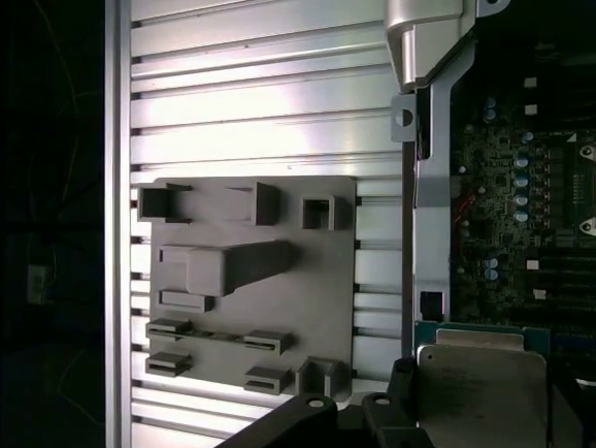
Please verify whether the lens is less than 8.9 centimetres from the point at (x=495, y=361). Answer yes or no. No
